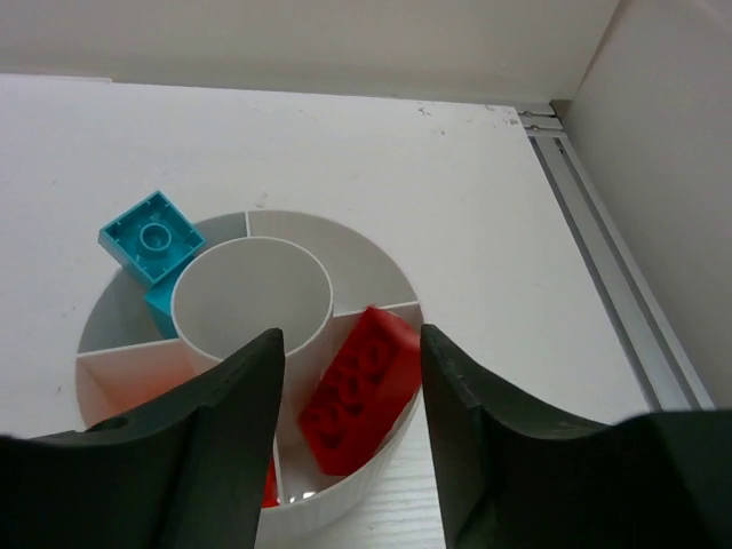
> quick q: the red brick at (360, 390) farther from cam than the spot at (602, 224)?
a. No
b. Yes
a
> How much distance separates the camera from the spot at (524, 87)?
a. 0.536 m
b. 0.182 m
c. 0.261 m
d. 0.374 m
a
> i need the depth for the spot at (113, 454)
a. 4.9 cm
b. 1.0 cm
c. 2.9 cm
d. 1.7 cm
a
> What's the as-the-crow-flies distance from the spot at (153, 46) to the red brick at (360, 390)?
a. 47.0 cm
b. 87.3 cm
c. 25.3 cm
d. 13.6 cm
a
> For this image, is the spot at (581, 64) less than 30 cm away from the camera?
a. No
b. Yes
a
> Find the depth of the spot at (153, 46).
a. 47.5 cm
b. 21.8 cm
a
